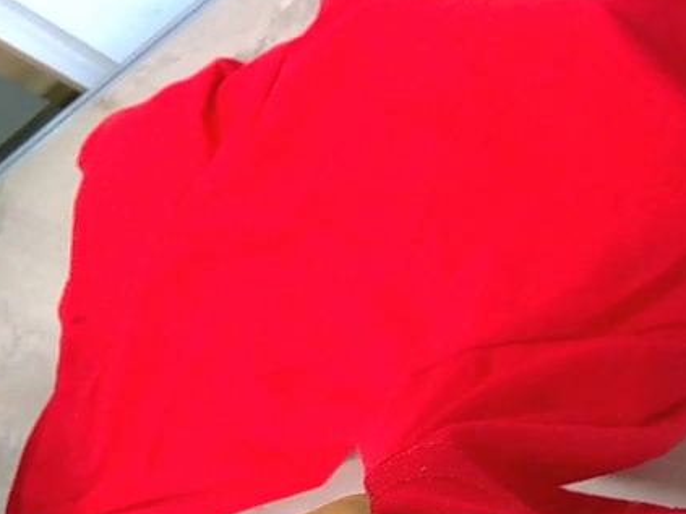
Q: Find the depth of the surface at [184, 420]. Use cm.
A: 39.9cm
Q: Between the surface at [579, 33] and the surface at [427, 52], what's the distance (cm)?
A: 8.7cm
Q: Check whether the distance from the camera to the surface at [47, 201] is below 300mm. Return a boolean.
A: false
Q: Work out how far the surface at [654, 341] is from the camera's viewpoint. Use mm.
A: 226mm
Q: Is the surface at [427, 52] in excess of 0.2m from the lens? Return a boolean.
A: true
